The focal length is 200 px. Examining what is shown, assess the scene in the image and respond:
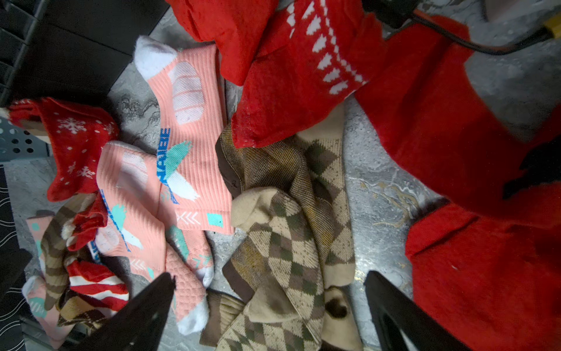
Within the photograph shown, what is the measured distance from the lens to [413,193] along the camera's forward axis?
16.7 centimetres

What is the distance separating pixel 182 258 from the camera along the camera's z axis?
0.829 ft

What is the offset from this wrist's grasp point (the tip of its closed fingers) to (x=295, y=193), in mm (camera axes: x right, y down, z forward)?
(19, -34, 69)

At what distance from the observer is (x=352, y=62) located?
0.438ft

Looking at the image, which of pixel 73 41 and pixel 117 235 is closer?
pixel 73 41

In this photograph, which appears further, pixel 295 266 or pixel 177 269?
pixel 177 269

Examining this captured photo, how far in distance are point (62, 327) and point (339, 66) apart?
0.634 m

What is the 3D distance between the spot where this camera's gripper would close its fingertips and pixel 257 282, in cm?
13.7

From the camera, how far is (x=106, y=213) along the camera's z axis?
26.0 cm

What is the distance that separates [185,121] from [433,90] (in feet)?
0.742

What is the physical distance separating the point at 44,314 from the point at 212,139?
1.810 ft

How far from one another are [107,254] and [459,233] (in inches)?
17.73

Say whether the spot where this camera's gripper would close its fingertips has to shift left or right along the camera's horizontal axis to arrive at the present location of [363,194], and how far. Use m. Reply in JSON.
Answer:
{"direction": "right", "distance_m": 0.083}

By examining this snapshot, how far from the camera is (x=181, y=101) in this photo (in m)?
0.211

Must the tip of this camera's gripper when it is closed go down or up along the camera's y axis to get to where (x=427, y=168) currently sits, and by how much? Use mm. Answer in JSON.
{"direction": "up", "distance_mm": 54}

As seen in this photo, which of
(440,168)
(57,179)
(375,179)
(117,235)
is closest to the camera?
(440,168)

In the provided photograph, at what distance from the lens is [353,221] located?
0.611 feet

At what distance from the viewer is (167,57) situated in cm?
20.8

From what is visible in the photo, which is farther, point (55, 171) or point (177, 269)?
point (55, 171)

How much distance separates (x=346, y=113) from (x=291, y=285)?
6.14 inches

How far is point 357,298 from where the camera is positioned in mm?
192

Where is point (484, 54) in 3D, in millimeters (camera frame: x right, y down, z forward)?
(156, -81, 144)

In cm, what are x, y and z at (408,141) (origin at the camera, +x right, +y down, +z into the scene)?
(10.1, -2.2, 14.5)

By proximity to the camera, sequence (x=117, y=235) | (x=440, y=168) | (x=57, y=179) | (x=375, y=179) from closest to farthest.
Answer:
(x=440, y=168)
(x=375, y=179)
(x=57, y=179)
(x=117, y=235)

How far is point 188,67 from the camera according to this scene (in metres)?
0.207

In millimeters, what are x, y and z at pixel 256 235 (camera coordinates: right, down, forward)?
(-16, 58, 195)

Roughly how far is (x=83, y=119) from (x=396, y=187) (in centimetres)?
36.0
